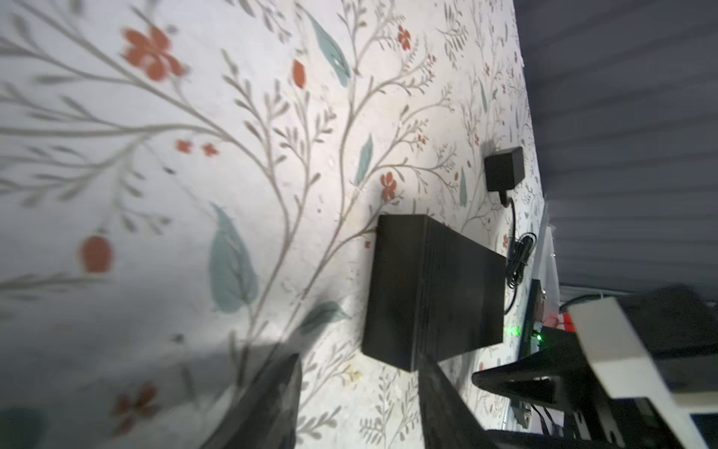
Compared with the black ribbed box at [431, 287], the black power adapter at [504, 168] is, in distance from the camera, farther.
best vertical move in the frame to get away from the black power adapter at [504, 168]: down
With respect to the fingertips, the black power adapter at [504, 168] shows up on the right side of the frame.
The sideways direction that takes the gripper away from the black ribbed box at [431, 287] is left.
Along the image's vertical axis, the black ribbed box at [431, 287] is displaced from the black power adapter at [504, 168] in this direction: down.
